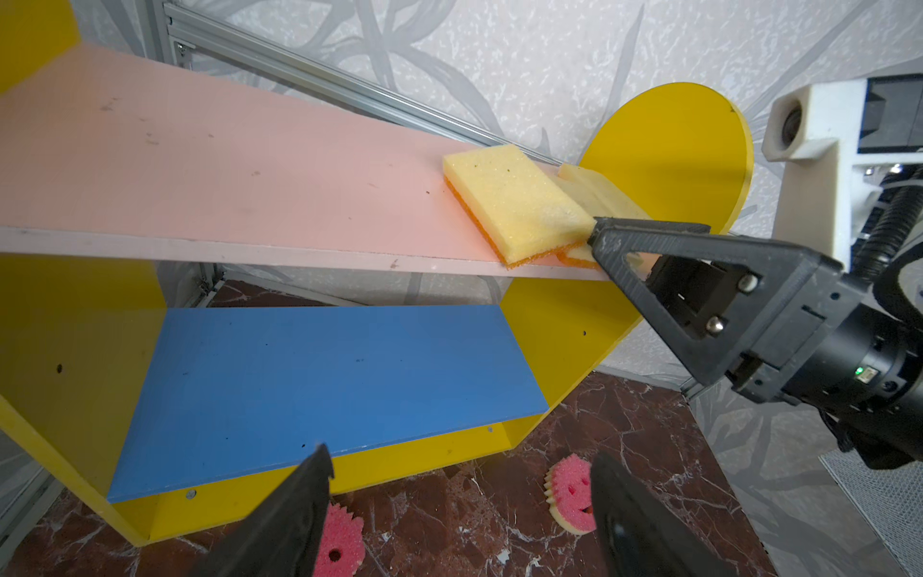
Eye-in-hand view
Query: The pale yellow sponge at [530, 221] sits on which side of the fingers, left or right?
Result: From what I can see, right.
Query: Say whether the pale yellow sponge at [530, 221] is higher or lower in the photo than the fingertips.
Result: The pale yellow sponge at [530, 221] is higher in the photo.
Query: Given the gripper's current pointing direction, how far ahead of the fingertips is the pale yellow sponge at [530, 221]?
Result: Close to 17.2 cm.
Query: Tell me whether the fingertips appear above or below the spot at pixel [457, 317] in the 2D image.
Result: The fingertips appear below the spot at pixel [457, 317] in the 2D image.
